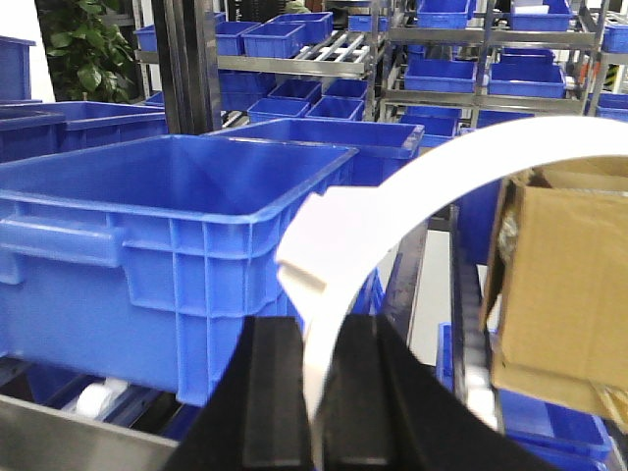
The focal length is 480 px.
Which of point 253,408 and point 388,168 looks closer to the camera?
point 253,408

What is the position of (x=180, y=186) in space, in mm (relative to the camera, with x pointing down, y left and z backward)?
(-49, 206, -746)

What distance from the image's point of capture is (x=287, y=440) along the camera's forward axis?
72 mm

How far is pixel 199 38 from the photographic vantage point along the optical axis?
3.109ft

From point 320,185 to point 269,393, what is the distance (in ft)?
1.354

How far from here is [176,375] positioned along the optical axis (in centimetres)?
38.3

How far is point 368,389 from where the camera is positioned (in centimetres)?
8.6

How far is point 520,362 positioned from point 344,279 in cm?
32.5

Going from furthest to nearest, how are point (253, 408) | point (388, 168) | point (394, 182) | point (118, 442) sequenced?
point (388, 168) → point (118, 442) → point (394, 182) → point (253, 408)

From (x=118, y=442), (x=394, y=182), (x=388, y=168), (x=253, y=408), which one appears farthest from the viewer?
(x=388, y=168)

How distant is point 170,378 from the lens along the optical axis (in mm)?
386

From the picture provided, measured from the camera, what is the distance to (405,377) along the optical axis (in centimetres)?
8.3

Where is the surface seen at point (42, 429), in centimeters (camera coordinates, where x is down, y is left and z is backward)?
(14.0, 18.1, -32.6)

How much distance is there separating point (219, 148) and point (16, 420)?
1.554ft

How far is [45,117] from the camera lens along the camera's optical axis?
2.451 ft

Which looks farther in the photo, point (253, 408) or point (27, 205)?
point (27, 205)

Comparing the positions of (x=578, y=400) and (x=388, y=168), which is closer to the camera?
(x=578, y=400)

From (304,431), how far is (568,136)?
68 millimetres

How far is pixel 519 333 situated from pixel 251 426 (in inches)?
13.54

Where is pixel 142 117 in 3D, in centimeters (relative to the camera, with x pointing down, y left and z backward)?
(-20.5, 34.4, -98.1)

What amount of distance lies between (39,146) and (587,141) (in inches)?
32.04

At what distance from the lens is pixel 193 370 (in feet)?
1.232

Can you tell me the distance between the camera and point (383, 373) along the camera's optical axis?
0.089 metres
